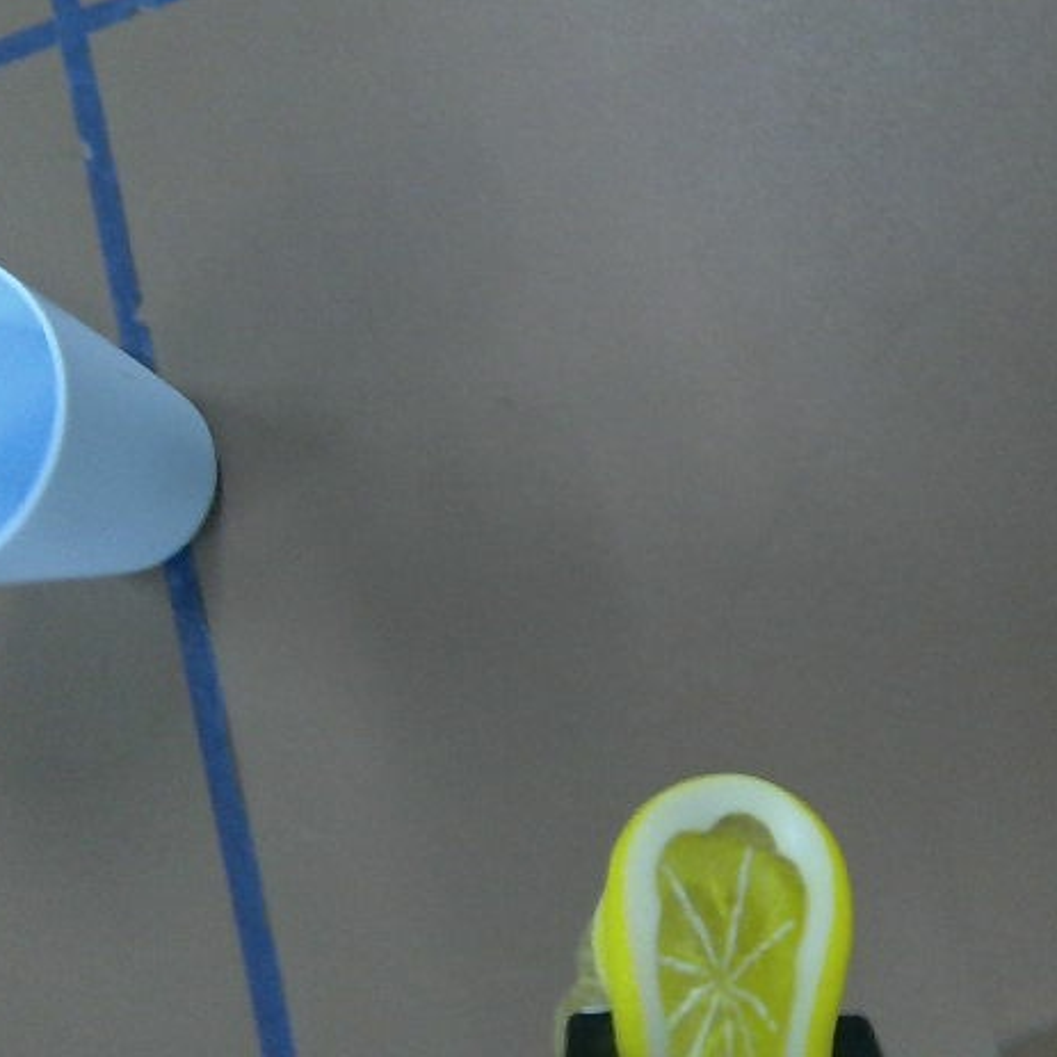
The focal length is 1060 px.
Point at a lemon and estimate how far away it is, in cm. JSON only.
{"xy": [722, 925], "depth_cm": 14.4}
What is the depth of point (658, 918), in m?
0.146
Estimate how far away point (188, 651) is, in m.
0.305
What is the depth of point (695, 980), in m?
0.141
